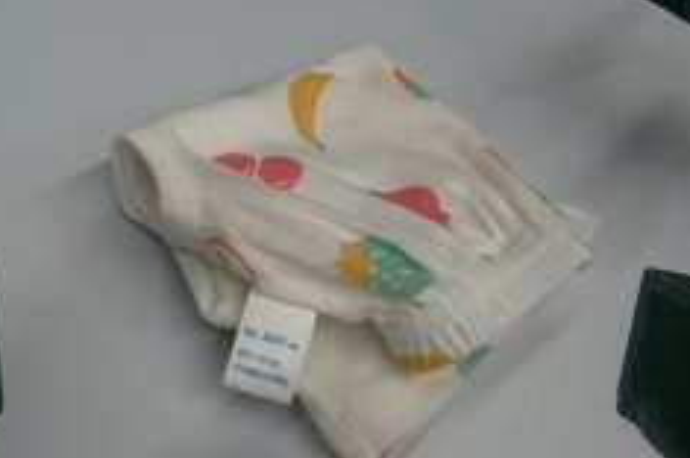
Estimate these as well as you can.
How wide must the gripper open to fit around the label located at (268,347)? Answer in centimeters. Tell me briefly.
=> Roughly 2.0cm.
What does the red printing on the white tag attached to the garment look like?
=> The printing on the white tag is blue rather than red.
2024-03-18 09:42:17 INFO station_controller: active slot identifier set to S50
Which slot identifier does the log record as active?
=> S50
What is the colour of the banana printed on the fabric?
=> The printed banana is yellow-orange.
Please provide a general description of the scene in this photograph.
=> A folded piece of fabric clothing with a fruit print and a gathered elastic band lies on a plain grey surface. A small tag with printed text extends from the garment. Dark objects are partly visible at the edges of the view.
